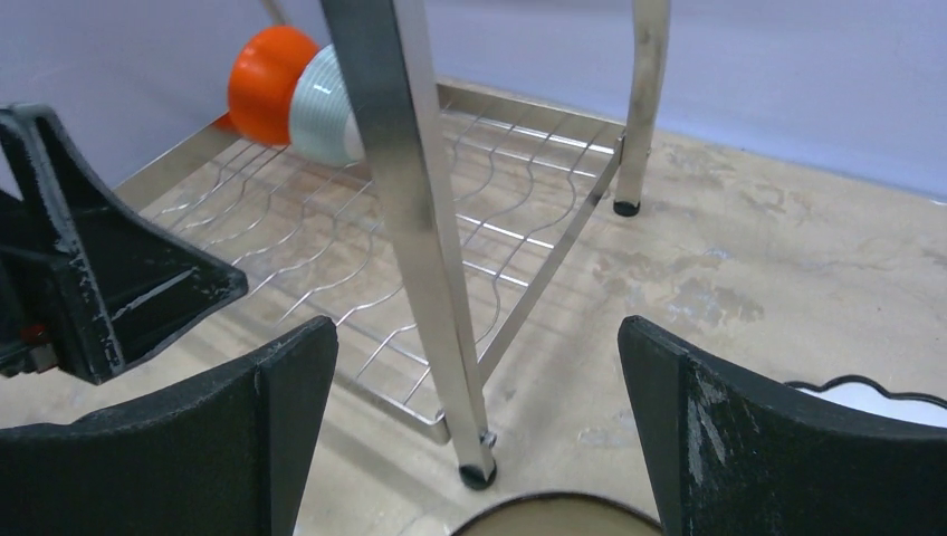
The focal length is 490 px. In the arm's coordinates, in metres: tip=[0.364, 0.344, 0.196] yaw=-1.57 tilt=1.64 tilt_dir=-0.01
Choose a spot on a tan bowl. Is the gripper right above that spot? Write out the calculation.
Tan bowl: at (547, 514)
Spot straight below the gripper: (518, 511)
Error right in the image ≈ 0.016 m
Error up in the image ≈ -0.032 m
Image right, in the arm's axes = (cos(yaw), sin(yaw)) = (cos(-1.57), sin(-1.57)) = (0.001, -1.000)
Image up, in the arm's axes = (-sin(yaw), cos(yaw)) = (1.000, 0.001)
Move = error right × image right + error up × image up = 0.016 × (0.001, -1.000) + (-0.032) × (1.000, 0.001) = (-0.032, -0.016) m
Target = tip + move = (0.364, 0.344) + (-0.032, -0.016) = (0.332, 0.328) m
Length of the move = √((-0.032)² + (-0.016)²) = 0.036 m
Lined up (within 0.02 m)? 0.036 ≥ 0.02, so no
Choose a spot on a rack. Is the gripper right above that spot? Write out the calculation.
Rack: at (429, 279)
Spot straight below the gripper: (518, 511)
Error right in the image ≈ -0.014 m
Error up in the image ≈ 0.012 m
Image right, in the arm's axes = (cos(yaw), sin(yaw)) = (cos(-1.57), sin(-1.57)) = (0.001, -1.000)
Image up, in the arm's axes = (-sin(yaw), cos(yaw)) = (1.000, 0.001)
Move = error right × image right + error up × image up = -0.014 × (0.001, -1.000) + 0.012 × (1.000, 0.001) = (0.012, 0.014) m
Target = tip + move = (0.364, 0.344) + (0.012, 0.014) = (0.376, 0.358) m
Length of the move = √(0.012² + 0.014²) = 0.018 m
Lined up (within 0.02 m)? 0.018 < 0.02, so yes
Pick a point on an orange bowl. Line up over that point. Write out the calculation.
Orange bowl: at (274, 58)
Spot straight below the gripper: (518, 511)
Error right in the image ≈ -0.182 m
Error up in the image ≈ 0.327 m
Image right, in the arm's axes = (cos(yaw), sin(yaw)) = (cos(-1.57), sin(-1.57)) = (0.001, -1.000)
Image up, in the arm's axes = (-sin(yaw), cos(yaw)) = (1.000, 0.001)
Move = error right × image right + error up × image up = -0.182 × (0.001, -1.000) + 0.327 × (1.000, 0.001) = (0.327, 0.182) m
Target = tip + move = (0.364, 0.344) + (0.327, 0.182) = (0.691, 0.526) m
Length of the move = √(0.327² + 0.182²) = 0.374 m
Already lined up (within 0.02 m)? 0.374 ≥ 0.02, so no
